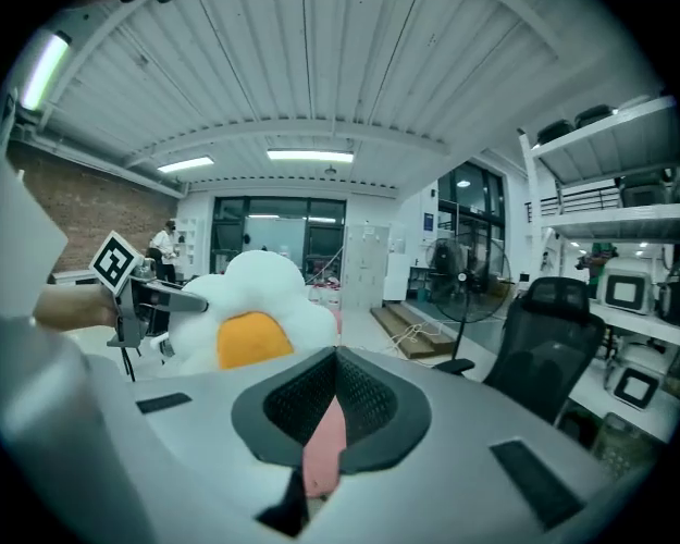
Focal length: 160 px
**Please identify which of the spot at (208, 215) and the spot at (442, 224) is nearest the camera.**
The spot at (208, 215)

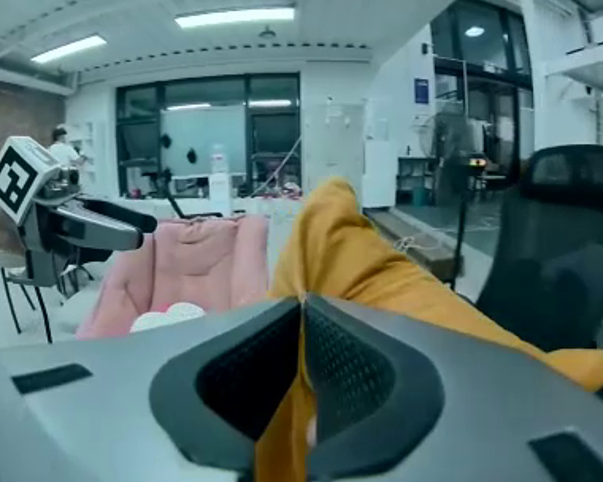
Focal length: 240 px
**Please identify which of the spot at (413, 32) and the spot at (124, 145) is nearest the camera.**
The spot at (413, 32)

